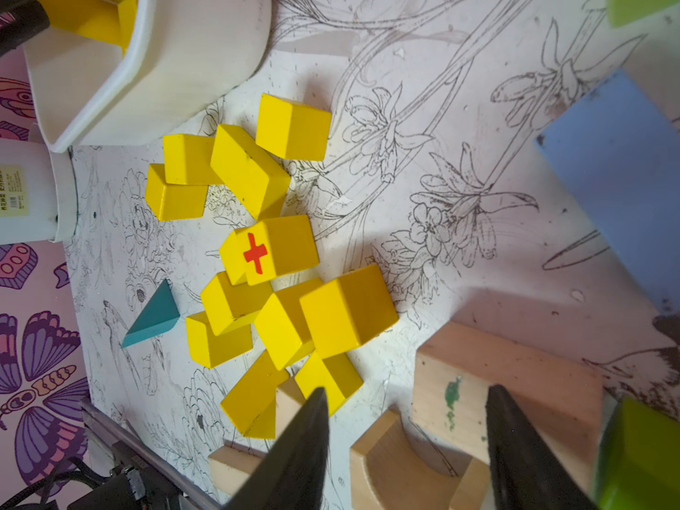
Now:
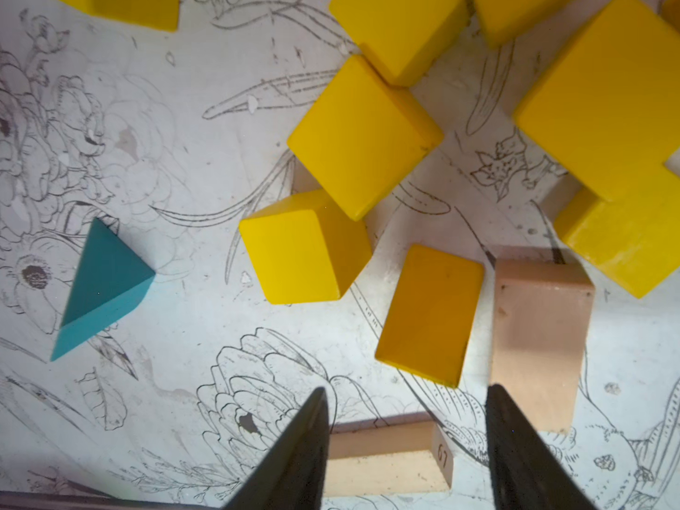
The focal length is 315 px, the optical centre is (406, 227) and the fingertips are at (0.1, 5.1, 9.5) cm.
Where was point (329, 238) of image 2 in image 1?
[211, 338]
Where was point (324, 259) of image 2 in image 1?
[207, 348]
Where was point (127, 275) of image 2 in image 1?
[166, 314]
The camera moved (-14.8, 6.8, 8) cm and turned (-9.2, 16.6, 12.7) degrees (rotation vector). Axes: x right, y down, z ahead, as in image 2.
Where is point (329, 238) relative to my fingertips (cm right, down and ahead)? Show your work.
Match in image 1: (211, 338)
Lens distortion: small
Without the rotation = (211, 338) rotated by (9.2, -16.6, -12.7) degrees = (105, 362)
Parallax in x = 105 - 329 = -224 px
Pixels from centre = 105 - 406 = -301 px
Depth = (focal length × move right - pixels from centre × move ahead) / parallax = (315 × (-14.8) - (-301) × 8) / (-224) = (-4662 - (-2408)) / (-224) = -2254 / (-224) = 10.1 cm
Right of the camera = (x - centre x) × depth / focal length = (329 - 406) × 10.1 / 315 = -2.5 cm
Down from the camera = (y - centre y) × depth / focal length = (238 - 227) × 10.1 / 315 = 0.4 cm
From the fingertips = (right, down, depth) - fingertips = (-2.5, 0.4, 10.1) - (0.1, 5.1, 9.5) = (-2.6, -4.7, 0.6) cm
Would closing now pinch that exact spot? no
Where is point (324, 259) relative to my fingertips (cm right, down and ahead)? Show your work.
Match in image 1: (207, 348)
Lens distortion: small
Without the rotation = (207, 348) rotated by (9.2, -16.6, -12.7) degrees = (104, 374)
Parallax in x = 104 - 324 = -220 px
Pixels from centre = 104 - 406 = -302 px
Depth = (focal length × move right - pixels from centre × move ahead) / parallax = (315 × (-14.8) - (-302) × 8) / (-220) = (-4662 - (-2416)) / (-220) = -2246 / (-220) = 10.2 cm
Right of the camera = (x - centre x) × depth / focal length = (324 - 406) × 10.2 / 315 = -2.7 cm
Down from the camera = (y - centre y) × depth / focal length = (259 - 227) × 10.2 / 315 = 1.0 cm
From the fingertips = (right, down, depth) - fingertips = (-2.7, 1.0, 10.2) - (0.1, 5.1, 9.5) = (-2.8, -4.1, 0.7) cm
Would closing now pinch that exact spot? no
